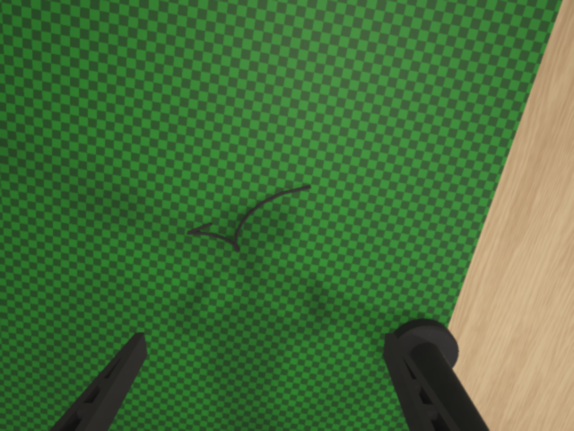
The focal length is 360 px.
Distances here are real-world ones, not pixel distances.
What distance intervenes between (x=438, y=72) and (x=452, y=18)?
0.054 meters

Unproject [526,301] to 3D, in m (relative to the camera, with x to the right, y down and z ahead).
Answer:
(0.917, 0.329, 1.364)

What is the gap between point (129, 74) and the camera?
39.5cm

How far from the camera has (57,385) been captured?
51.5cm

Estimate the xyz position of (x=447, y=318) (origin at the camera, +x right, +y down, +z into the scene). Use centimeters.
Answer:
(21.5, 13.8, 47.7)

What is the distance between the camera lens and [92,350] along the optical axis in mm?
497

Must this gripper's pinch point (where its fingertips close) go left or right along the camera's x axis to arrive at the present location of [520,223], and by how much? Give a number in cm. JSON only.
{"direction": "right", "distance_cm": 84.9}

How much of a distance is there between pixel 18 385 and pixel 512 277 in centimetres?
148.6

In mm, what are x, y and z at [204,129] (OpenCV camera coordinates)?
(-95, -99, 411)

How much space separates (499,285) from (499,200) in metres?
0.333

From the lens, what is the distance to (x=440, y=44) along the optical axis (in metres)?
0.383

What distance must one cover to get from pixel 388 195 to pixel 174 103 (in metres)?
0.272

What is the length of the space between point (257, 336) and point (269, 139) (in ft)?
0.870

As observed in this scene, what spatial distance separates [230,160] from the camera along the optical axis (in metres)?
0.421

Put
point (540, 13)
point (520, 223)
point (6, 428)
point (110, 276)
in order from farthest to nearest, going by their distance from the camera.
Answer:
point (520, 223)
point (6, 428)
point (110, 276)
point (540, 13)

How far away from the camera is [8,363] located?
505 millimetres

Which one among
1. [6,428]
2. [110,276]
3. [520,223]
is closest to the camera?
[110,276]

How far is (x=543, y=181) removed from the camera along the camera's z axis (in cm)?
123.4

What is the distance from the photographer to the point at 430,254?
45.2 cm

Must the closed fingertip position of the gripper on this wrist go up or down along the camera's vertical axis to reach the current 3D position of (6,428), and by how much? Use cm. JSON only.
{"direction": "down", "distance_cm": 26.4}

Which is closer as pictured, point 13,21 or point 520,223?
point 13,21

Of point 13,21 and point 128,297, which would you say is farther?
point 128,297

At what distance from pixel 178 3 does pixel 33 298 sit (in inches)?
16.35

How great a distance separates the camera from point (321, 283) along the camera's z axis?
1.524ft

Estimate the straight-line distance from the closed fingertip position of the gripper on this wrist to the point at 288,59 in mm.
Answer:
323

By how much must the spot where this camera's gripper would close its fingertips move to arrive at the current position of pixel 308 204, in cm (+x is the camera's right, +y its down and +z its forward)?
(3.7, -7.2, 27.3)
